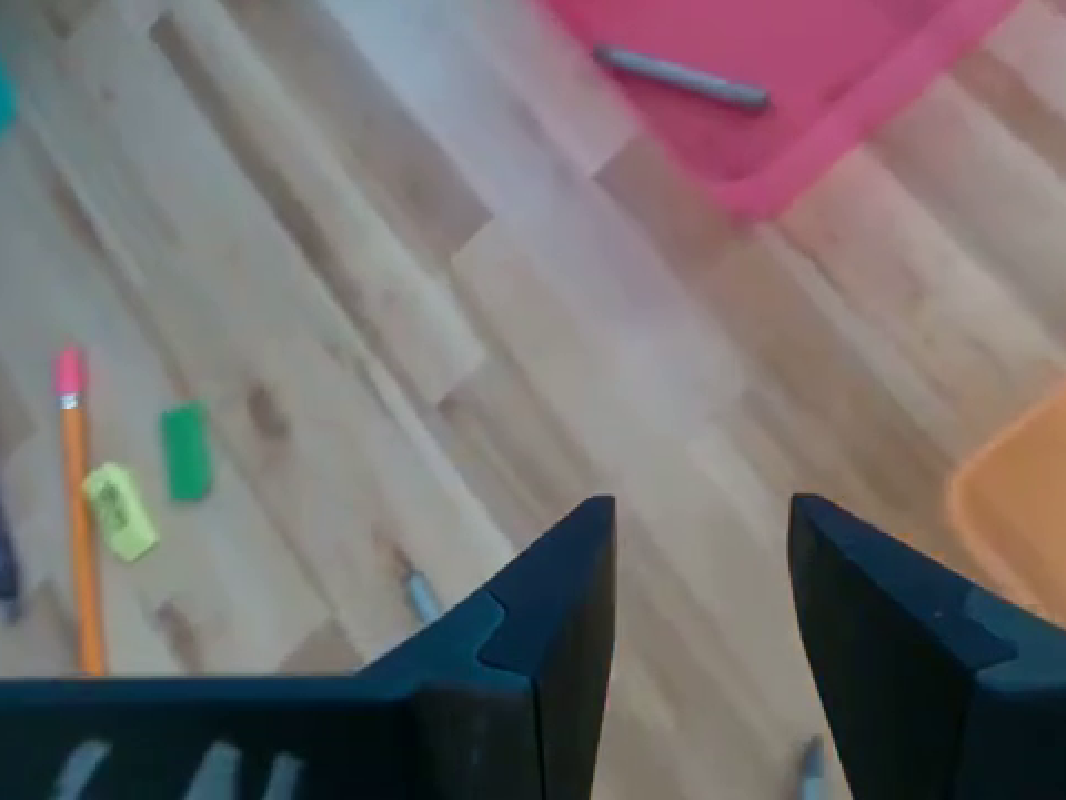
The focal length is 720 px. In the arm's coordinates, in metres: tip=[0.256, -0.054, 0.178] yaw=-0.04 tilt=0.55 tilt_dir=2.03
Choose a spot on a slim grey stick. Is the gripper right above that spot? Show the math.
Slim grey stick: at (745, 96)
Spot straight below the gripper: (801, 501)
Offset right in the picture ≈ -0.019 m
Offset up in the picture ≈ 0.167 m
Picture right, in the arm's axes = (cos(yaw), sin(yaw)) = (cos(-0.04), sin(-0.04)) = (0.999, -0.040)
Picture up, in the arm's axes = (-sin(yaw), cos(yaw)) = (0.040, 0.999)
Move = offset right × picture right + offset up × picture up = -0.019 × (0.999, -0.040) + 0.167 × (0.040, 0.999) = (-0.012, 0.168) m
Goal = tip + move = (0.256, -0.054) + (-0.012, 0.168) = (0.244, 0.114) m
Distance to move = √((-0.012)² + 0.168²) = 0.168 m
Lined up (within 0.02 m)? 0.168 ≥ 0.02, so no
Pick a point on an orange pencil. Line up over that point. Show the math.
Orange pencil: at (67, 363)
Spot straight below the gripper: (801, 501)
Offset right in the picture ≈ -0.380 m
Offset up in the picture ≈ 0.068 m
Picture right, in the arm's axes = (cos(yaw), sin(yaw)) = (cos(-0.04), sin(-0.04)) = (0.999, -0.040)
Picture up, in the arm's axes = (-sin(yaw), cos(yaw)) = (0.040, 0.999)
Move = offset right × picture right + offset up × picture up = -0.380 × (0.999, -0.040) + 0.068 × (0.040, 0.999) = (-0.377, 0.083) m
Goal = tip + move = (0.256, -0.054) + (-0.377, 0.083) = (-0.121, 0.029) m
Distance to move = √((-0.377)² + 0.083²) = 0.386 m
Lined up already (within 0.02 m)? 0.386 ≥ 0.02, so no
